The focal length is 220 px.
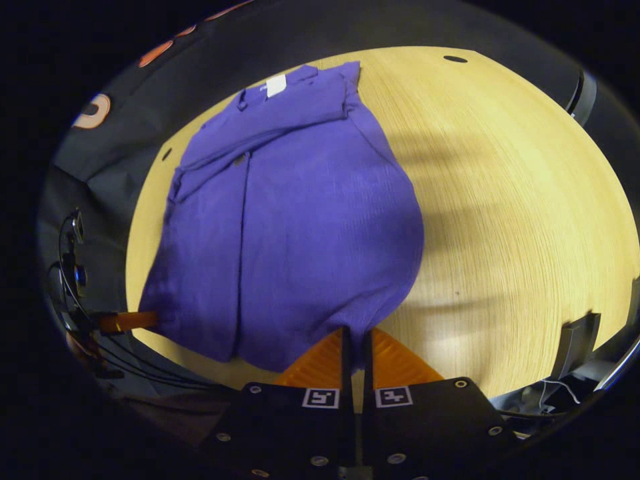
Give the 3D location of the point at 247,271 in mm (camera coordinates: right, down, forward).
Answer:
(-72, 34, 201)

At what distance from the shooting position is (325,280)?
17.0 cm

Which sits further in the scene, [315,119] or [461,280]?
[315,119]

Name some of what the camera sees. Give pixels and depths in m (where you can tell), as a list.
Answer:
- dark block (578,340)
- wooden table (521,214): 0.124 m

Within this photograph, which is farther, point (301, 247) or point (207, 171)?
point (207, 171)

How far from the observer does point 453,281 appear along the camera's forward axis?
13.9 cm

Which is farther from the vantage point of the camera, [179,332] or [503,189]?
[179,332]

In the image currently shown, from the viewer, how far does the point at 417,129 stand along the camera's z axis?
0.19m

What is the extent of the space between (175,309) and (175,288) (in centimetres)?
3.4

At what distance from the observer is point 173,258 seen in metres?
0.26

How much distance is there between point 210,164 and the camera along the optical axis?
0.27 m

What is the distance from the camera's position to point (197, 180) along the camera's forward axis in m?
0.28

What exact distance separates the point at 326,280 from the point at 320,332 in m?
0.05

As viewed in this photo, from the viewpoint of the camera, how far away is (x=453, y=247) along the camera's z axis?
146mm

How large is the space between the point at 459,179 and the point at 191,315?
0.34 m

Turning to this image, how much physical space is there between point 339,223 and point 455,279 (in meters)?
0.11

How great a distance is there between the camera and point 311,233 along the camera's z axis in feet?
0.61

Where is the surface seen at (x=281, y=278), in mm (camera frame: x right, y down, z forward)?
(-35, 38, 186)
